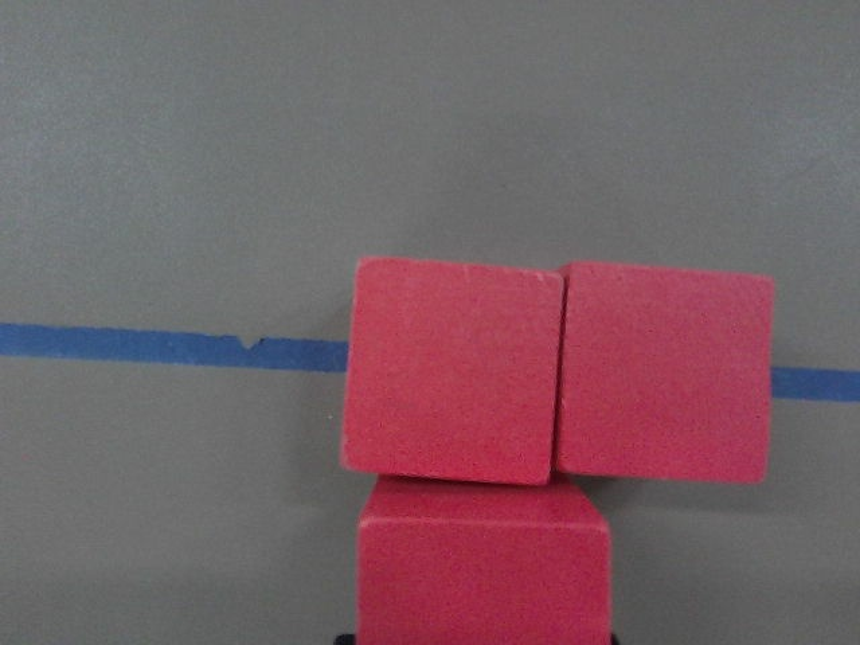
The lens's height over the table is 8 in.
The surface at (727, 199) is 0 in above the table.
